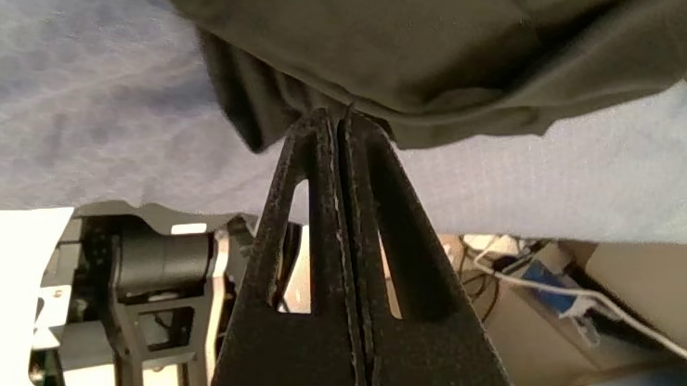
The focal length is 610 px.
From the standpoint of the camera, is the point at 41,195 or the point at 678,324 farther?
the point at 678,324

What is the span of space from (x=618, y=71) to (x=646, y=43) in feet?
0.084

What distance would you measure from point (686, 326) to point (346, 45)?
1302mm

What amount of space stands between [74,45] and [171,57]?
3.0 cm

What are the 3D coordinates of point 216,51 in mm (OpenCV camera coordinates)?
(-40, -45, 185)

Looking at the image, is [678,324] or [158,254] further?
[678,324]

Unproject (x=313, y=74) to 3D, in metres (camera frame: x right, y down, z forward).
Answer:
(-0.010, -0.038, 0.193)

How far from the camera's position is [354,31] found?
0.635 feet

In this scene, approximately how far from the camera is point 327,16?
0.606ft

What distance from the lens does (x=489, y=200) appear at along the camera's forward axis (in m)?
0.368

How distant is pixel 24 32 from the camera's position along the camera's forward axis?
0.158 meters

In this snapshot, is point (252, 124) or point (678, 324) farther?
point (678, 324)

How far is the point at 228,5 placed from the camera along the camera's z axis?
0.551ft

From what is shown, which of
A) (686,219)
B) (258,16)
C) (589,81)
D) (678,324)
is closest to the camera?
(258,16)

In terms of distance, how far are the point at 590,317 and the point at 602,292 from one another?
0.210 ft

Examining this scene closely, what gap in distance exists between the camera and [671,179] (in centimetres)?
45.0

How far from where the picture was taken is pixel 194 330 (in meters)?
0.796

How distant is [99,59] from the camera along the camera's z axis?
0.171 m

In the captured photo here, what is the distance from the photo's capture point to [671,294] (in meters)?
1.311

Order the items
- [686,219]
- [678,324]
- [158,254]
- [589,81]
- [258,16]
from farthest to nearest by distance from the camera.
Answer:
1. [678,324]
2. [158,254]
3. [686,219]
4. [589,81]
5. [258,16]

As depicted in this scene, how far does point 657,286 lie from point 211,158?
1.330 metres

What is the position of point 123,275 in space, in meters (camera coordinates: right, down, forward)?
(-0.271, 0.101, 0.726)

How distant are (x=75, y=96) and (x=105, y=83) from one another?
0.033ft
